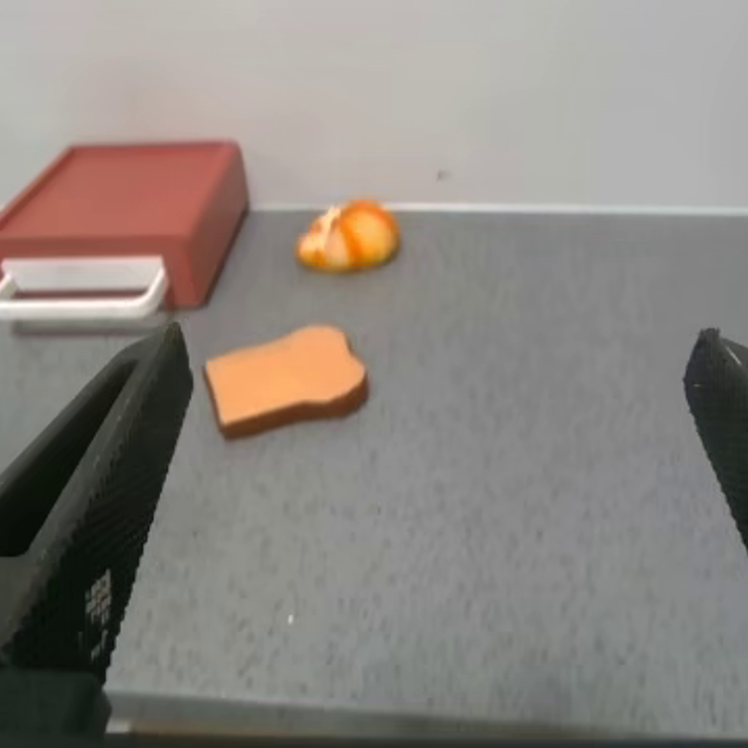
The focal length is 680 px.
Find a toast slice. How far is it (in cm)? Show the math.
Position in the image: (281, 379)
Edge pixels: (212, 394), (360, 361)
Size in pixels = √((360 - 212)² + (394 - 361)²) = 152 px
True size ≈ 11.6 cm
Distance = focal length × true size / size in pixels = 680 × 11.6 / 152 = 51.9 cm
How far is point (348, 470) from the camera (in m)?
0.48
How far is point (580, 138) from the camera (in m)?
0.71
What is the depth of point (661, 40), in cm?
64.3
